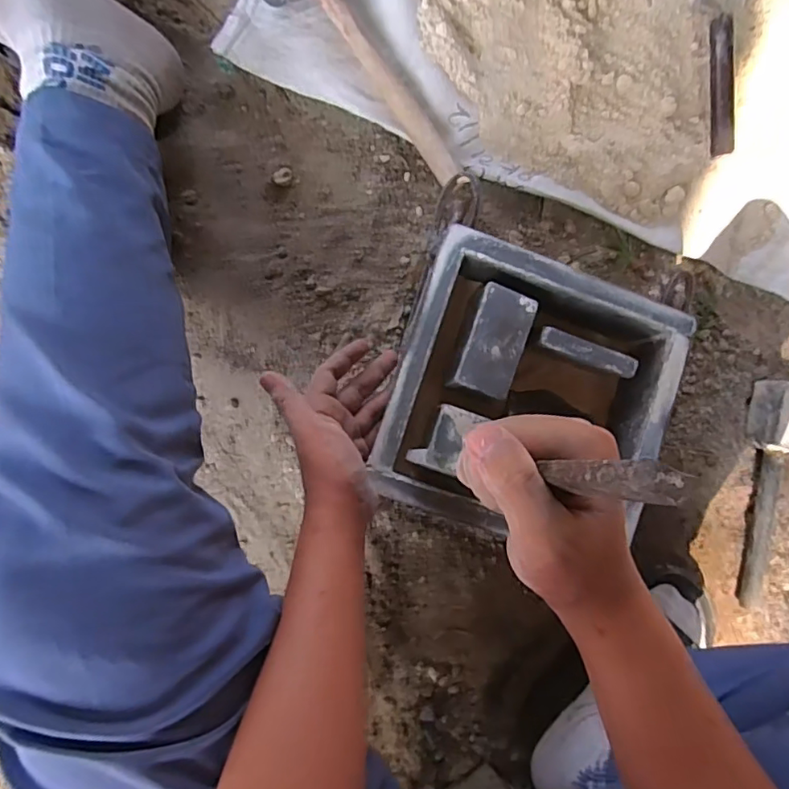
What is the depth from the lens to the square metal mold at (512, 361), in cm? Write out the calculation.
Edges: (570, 267), (477, 533)
True span across the view ≈ 26.4 cm
Span in pixels = sqrt((570 - 477)^2 + (533 - 267)^2) = 282 px
Focal length ≈ 550 px
Distance = focal length * true span / span in pixels = 550 * 26.4 / 282 = 51.5 cm
